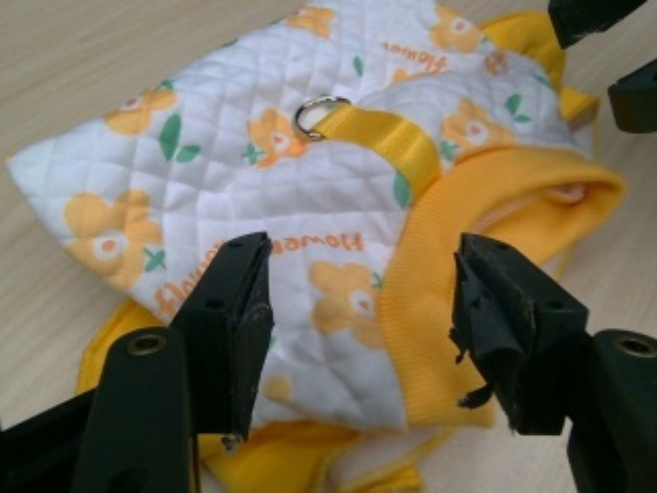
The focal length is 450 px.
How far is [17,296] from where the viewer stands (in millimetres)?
153

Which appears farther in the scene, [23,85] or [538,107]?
[23,85]

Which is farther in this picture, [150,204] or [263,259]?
[150,204]

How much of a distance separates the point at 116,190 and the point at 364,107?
93 mm

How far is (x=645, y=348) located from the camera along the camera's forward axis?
65 millimetres

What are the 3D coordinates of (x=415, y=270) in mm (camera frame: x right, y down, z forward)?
(25, 7, 127)

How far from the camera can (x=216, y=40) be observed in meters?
0.24

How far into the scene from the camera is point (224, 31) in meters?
0.24

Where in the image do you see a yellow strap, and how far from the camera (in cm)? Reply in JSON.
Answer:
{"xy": [380, 138], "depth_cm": 14.9}

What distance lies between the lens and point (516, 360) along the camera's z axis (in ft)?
0.24

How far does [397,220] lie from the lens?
0.14 m

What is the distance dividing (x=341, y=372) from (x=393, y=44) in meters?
0.15

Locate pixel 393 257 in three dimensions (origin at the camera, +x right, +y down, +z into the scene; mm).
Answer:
(19, 3, 133)

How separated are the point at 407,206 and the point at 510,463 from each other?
86mm

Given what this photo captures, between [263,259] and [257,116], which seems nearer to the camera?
[263,259]

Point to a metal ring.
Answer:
[317,114]

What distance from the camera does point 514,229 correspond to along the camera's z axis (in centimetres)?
15.8

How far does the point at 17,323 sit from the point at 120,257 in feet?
0.18

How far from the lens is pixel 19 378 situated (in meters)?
0.14
